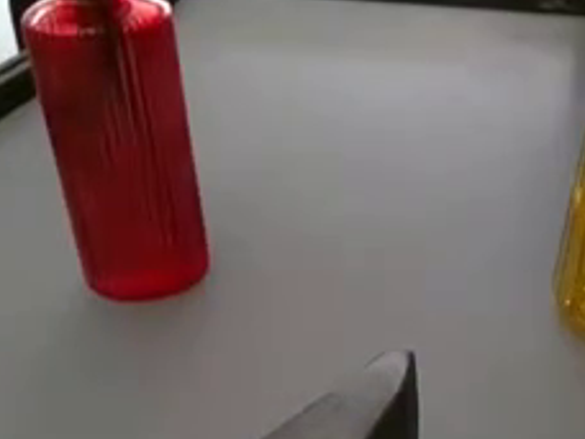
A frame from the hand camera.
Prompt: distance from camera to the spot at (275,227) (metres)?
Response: It's about 0.411 m away.

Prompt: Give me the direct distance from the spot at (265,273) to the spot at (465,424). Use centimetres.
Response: I'd say 12.7 cm.

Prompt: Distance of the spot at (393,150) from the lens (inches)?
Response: Estimated at 18.7 in.

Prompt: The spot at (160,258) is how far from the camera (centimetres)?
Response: That's 36.4 cm.

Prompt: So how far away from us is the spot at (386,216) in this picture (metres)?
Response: Estimated at 0.410 m.

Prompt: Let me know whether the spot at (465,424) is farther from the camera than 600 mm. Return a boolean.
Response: false

